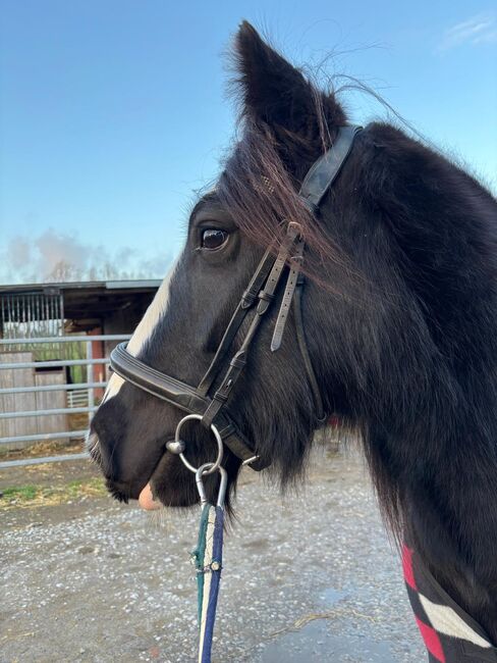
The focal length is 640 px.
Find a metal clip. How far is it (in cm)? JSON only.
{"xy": [221, 485], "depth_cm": 81.2}
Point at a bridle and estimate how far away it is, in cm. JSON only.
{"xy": [247, 303], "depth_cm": 76.0}
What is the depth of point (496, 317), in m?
0.74
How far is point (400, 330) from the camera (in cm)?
74.2
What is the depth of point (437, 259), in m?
0.74
